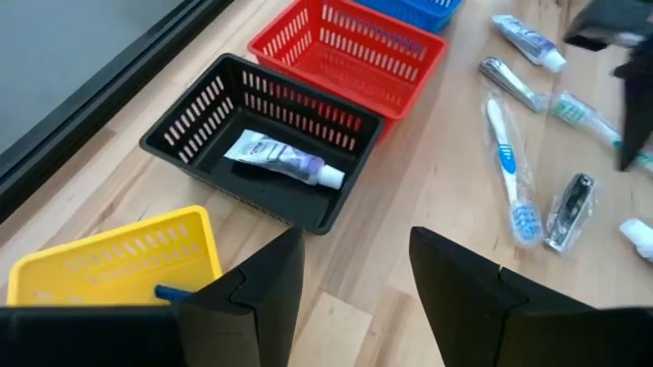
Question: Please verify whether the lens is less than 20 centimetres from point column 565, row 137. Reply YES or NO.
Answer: NO

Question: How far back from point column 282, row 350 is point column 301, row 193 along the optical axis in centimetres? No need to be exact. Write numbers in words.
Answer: twenty centimetres

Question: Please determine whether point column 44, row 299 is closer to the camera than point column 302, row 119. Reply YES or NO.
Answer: YES

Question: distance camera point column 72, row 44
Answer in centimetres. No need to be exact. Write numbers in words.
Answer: one hundred fifty-three centimetres

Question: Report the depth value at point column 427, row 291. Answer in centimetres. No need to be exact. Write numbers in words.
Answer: nine centimetres

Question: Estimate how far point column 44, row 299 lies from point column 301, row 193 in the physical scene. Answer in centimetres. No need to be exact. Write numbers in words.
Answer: eighteen centimetres

